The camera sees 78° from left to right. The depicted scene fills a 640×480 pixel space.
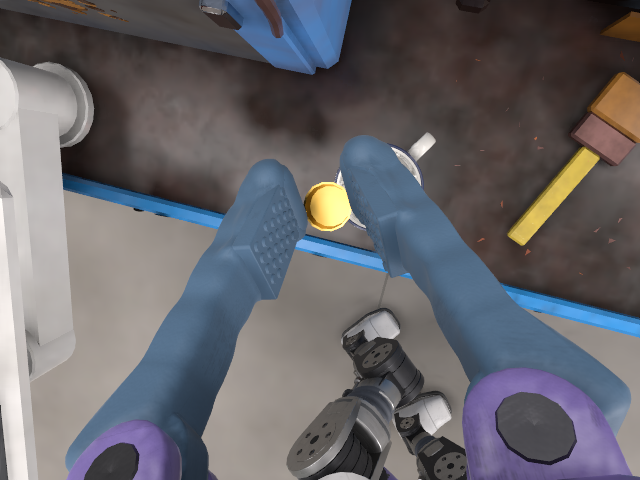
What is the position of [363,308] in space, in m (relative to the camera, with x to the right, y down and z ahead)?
(0.146, 0.230, 1.316)

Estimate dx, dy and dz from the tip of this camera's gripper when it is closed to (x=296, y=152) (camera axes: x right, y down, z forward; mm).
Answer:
(-29, -87, 339)

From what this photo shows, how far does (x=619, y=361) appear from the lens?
1217mm

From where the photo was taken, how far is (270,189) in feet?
0.39

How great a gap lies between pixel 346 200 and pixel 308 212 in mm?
14

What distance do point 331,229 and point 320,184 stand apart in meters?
0.02

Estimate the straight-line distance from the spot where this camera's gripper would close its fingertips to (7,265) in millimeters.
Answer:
294

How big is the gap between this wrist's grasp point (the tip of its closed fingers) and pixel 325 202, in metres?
0.009

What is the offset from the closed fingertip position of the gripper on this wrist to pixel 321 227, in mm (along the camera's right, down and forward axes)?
(0, 14, 5)

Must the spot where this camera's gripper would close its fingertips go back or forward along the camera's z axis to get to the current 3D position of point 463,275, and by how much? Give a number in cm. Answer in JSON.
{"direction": "back", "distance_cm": 5.8}

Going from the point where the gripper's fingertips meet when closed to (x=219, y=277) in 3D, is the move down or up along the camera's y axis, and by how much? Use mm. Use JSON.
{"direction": "down", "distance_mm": 28}

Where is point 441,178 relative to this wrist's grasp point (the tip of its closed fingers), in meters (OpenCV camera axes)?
(0.139, -0.052, 0.318)

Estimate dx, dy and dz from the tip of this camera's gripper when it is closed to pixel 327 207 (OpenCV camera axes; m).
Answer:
(0.002, 0.007, 0.008)

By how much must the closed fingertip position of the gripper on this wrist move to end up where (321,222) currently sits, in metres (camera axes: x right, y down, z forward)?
(0.000, 0.012, 0.009)

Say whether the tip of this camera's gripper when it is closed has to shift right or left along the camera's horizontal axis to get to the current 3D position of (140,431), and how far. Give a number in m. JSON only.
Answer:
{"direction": "left", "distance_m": 0.032}

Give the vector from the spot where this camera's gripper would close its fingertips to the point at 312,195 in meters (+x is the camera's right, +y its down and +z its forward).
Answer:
(-0.004, 0.003, 0.007)

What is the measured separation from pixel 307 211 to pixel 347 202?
0.01 metres

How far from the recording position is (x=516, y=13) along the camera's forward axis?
41.1 centimetres

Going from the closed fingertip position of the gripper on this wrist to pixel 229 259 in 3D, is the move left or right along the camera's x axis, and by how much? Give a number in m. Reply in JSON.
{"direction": "left", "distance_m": 0.024}

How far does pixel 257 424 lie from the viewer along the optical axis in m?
1.46
